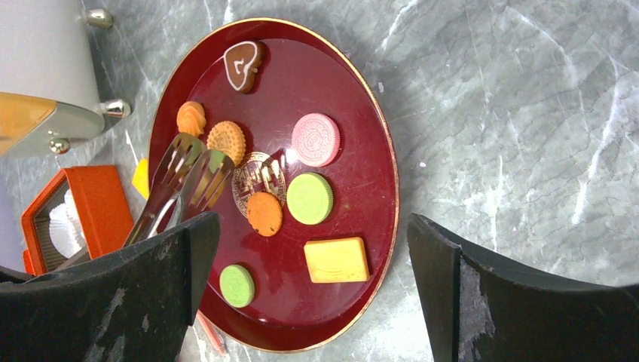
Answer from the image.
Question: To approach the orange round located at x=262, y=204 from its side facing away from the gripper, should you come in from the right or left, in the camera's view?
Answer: Left

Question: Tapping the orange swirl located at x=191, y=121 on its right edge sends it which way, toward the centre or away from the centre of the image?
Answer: Away from the centre

